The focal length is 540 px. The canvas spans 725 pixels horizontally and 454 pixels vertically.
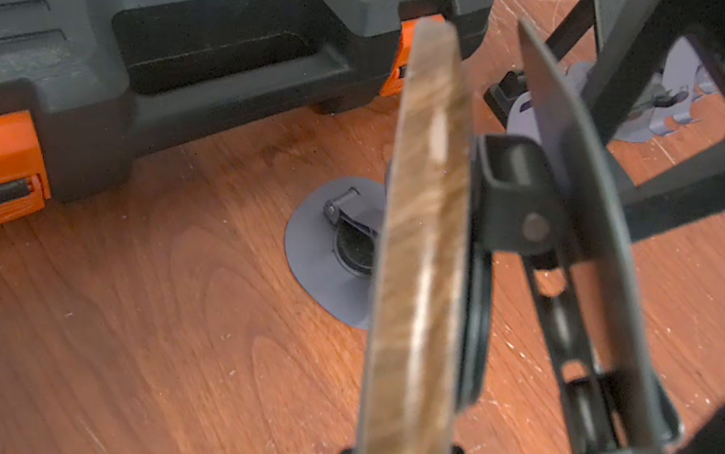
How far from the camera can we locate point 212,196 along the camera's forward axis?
29.4 centimetres

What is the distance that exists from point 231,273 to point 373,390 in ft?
0.729

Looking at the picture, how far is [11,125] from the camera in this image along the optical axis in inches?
8.26

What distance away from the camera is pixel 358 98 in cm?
33.1

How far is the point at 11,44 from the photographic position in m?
0.210

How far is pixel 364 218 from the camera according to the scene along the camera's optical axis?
0.310m

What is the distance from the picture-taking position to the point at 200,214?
0.946 ft

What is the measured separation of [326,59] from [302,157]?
56 millimetres

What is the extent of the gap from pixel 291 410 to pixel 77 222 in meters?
0.130

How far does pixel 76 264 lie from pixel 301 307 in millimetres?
104

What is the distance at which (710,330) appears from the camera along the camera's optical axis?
35.6 cm

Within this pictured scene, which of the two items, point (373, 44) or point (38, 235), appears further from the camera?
point (373, 44)

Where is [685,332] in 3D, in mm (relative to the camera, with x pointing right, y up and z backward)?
(210, -62, -347)

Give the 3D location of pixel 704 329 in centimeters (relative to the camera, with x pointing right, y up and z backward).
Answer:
(22.7, -6.2, -35.4)

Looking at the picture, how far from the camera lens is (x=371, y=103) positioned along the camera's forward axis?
1.168 ft

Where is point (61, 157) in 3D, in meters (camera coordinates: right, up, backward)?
(-0.121, 0.028, -0.230)

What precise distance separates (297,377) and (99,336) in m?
0.087

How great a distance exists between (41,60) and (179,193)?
3.75 inches

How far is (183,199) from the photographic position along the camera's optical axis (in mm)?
290
